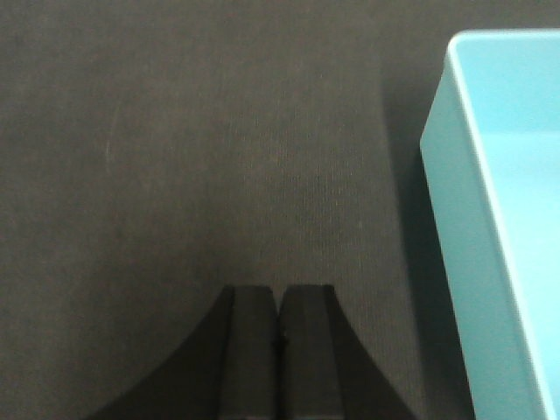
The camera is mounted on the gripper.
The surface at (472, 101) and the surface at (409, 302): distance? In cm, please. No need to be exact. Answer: About 16 centimeters
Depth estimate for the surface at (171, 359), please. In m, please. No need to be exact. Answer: About 0.08 meters
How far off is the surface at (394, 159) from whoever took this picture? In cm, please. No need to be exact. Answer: About 34 centimeters
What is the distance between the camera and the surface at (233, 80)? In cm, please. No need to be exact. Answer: About 38 centimeters
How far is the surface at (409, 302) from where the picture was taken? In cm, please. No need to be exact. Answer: About 29 centimeters
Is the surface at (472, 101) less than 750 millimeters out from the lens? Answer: Yes
